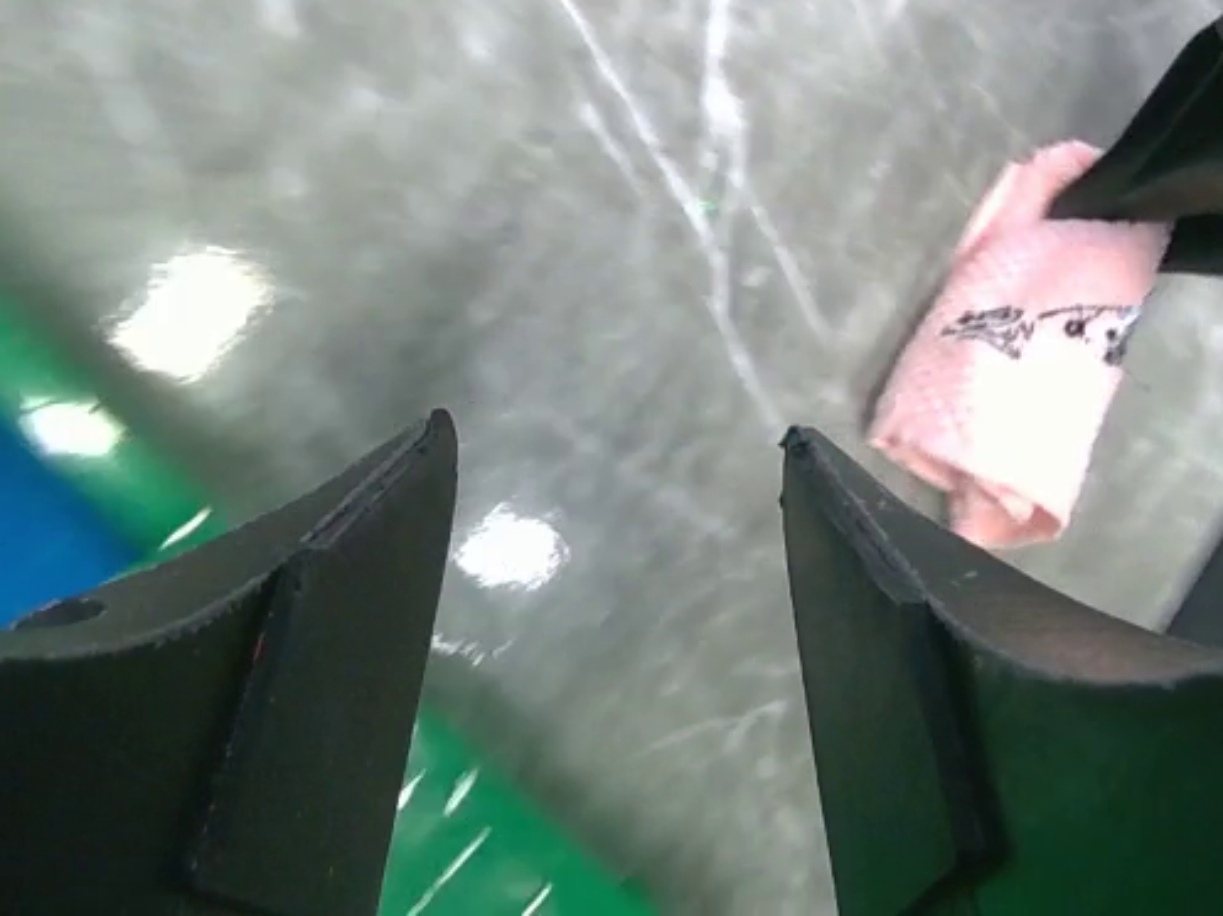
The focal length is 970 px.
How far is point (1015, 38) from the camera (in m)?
0.348
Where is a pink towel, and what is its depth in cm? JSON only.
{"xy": [1000, 387], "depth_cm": 29.2}
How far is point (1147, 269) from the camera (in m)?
0.297
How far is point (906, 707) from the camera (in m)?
0.077
